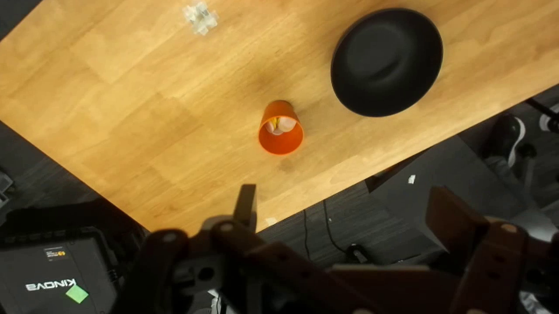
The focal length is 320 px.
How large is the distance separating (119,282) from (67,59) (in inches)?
51.86

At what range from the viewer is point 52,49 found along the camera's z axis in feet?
1.712

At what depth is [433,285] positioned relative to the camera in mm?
89

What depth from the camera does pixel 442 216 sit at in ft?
0.480

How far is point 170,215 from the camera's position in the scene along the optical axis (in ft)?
2.423

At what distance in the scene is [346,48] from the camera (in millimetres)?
525

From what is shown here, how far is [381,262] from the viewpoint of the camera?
2054 mm

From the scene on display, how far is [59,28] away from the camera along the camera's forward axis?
19.82 inches

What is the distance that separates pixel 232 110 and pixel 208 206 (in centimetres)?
25.0

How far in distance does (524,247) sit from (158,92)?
57.1 centimetres

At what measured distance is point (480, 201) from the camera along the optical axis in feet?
3.622

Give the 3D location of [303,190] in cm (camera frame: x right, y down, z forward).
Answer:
(5.1, 7.0, 71.0)

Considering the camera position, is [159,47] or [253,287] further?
[159,47]

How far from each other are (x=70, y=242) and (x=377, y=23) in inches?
59.19

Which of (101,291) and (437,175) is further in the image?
(101,291)

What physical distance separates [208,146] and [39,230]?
133.0 cm

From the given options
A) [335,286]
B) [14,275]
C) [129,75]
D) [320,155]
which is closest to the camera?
[335,286]

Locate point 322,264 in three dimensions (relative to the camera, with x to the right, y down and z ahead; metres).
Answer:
(0.269, 0.681, 2.049)

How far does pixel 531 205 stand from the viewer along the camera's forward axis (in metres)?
1.125

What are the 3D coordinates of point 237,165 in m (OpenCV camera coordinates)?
(-0.090, 0.014, 0.666)

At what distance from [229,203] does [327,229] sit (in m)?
1.247

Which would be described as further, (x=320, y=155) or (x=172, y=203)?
(x=172, y=203)

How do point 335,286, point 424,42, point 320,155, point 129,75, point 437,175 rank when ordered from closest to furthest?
point 335,286, point 424,42, point 129,75, point 320,155, point 437,175
